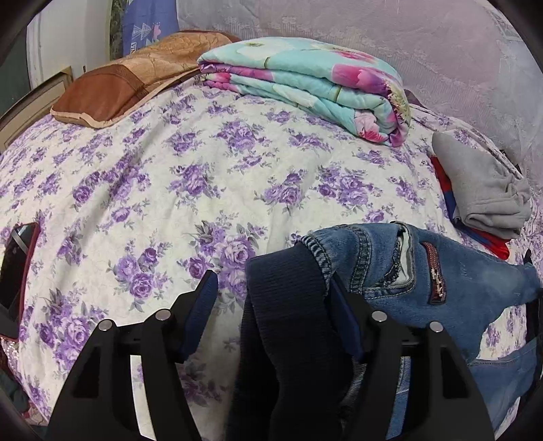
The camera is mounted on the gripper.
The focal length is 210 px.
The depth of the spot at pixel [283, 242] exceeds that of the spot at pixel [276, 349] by 83 mm.
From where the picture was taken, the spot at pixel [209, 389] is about 96 mm away.
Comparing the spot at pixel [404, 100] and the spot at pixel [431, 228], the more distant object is the spot at pixel [404, 100].
